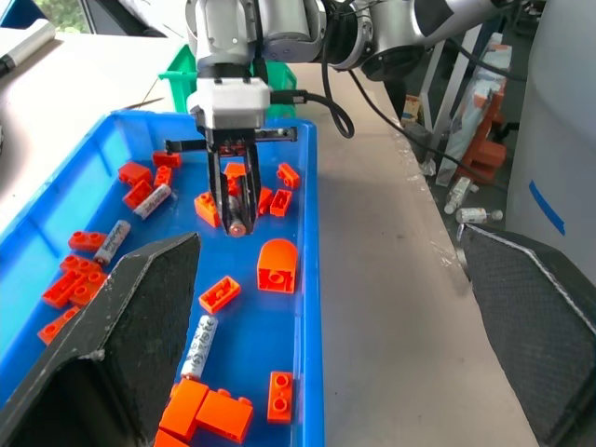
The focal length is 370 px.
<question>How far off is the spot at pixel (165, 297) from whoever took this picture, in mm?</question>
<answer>75</answer>
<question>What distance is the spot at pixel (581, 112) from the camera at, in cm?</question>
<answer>22.3</answer>
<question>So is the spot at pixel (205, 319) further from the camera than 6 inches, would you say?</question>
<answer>yes</answer>
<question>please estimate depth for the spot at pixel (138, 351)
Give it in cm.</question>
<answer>6.4</answer>
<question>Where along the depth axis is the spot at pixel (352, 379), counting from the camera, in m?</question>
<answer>0.257</answer>
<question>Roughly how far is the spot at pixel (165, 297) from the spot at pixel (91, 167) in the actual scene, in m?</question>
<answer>0.338</answer>
